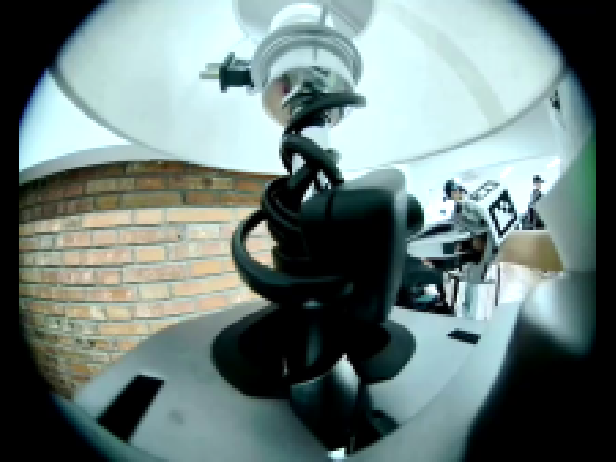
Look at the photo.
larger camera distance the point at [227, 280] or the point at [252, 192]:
the point at [252, 192]
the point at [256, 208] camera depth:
0.503 metres
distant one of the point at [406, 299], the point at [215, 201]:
the point at [406, 299]
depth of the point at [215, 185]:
0.411 metres
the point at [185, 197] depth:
0.347 metres
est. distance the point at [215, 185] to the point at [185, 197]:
0.109 metres
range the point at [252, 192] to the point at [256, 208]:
0.067 metres
